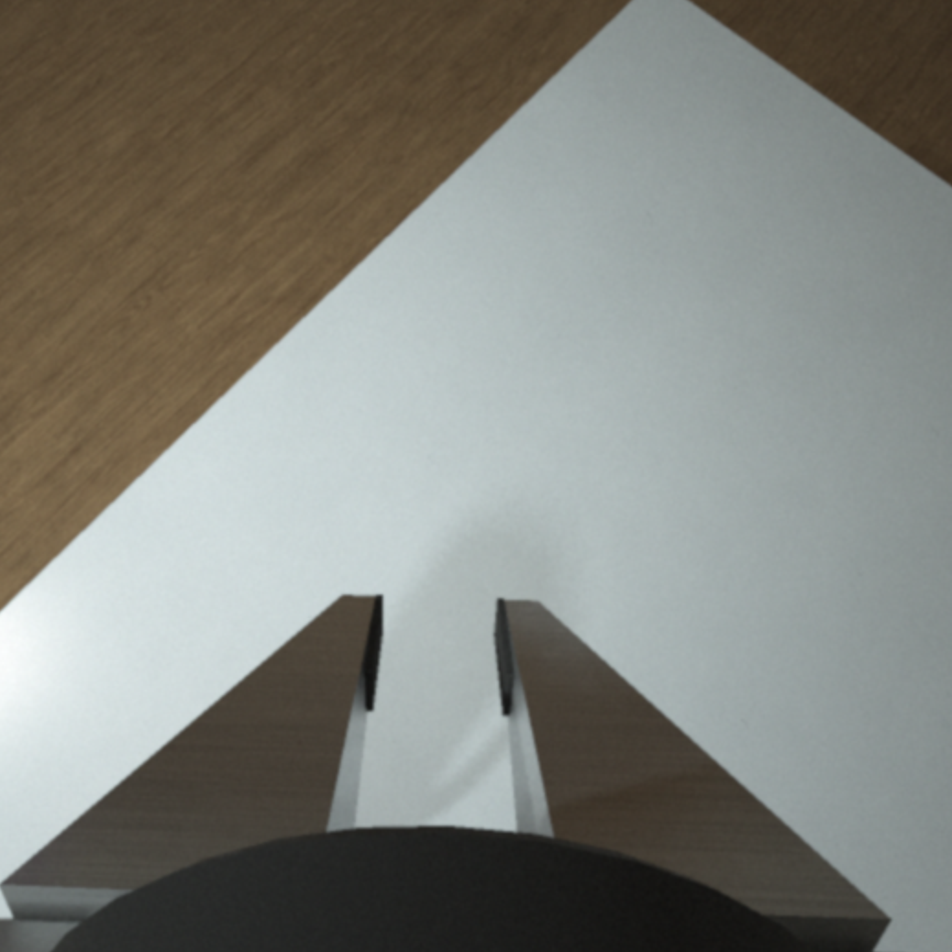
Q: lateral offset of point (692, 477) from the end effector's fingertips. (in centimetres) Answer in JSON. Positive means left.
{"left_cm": -15.1}
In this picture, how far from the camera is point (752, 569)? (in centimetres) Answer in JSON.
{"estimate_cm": 37.5}
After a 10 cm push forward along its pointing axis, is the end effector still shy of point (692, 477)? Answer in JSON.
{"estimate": true}
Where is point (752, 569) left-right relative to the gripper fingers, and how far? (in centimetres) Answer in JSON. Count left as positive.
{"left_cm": -18.2}
